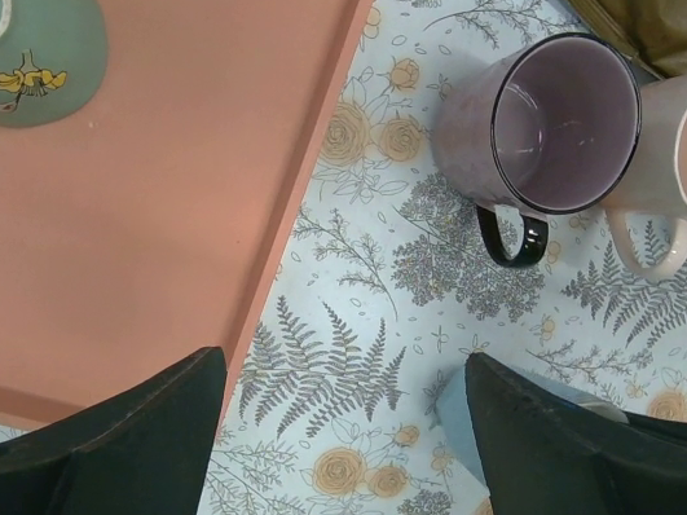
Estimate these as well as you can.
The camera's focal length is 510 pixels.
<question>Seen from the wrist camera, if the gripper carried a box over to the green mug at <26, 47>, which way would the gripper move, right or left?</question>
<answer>left</answer>
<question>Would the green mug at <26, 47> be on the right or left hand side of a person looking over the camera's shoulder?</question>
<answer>left</answer>
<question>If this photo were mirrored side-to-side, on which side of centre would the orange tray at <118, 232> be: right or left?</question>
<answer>right</answer>
